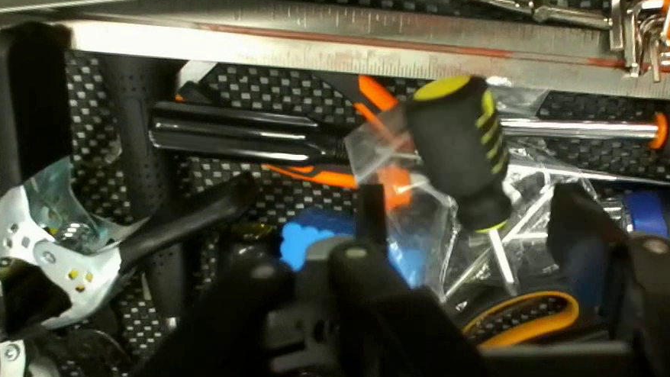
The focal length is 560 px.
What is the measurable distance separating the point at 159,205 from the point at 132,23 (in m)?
0.083

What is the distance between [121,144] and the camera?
0.275m

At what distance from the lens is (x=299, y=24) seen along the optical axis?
9.81 inches

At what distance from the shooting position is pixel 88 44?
26.7 cm

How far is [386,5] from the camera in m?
0.246

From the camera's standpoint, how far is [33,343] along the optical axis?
1.039 ft

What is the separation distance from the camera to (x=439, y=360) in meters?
0.081

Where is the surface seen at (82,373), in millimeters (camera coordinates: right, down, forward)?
(-139, 103, 323)

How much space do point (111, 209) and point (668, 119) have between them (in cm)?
26.9

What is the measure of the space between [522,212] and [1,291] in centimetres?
23.8

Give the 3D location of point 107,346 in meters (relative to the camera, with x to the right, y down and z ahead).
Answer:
(-0.123, 0.086, 0.316)

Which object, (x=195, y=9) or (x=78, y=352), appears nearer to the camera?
(x=195, y=9)

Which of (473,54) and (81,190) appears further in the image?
(81,190)

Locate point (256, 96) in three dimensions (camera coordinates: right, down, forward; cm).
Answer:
(-3.6, -4.3, 26.8)

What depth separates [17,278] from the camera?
26.6 cm

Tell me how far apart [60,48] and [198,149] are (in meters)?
0.074

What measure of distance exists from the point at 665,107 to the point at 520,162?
0.217ft

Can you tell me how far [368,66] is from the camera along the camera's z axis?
9.77 inches

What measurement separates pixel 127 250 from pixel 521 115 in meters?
0.188

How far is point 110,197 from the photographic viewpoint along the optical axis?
29.6 centimetres
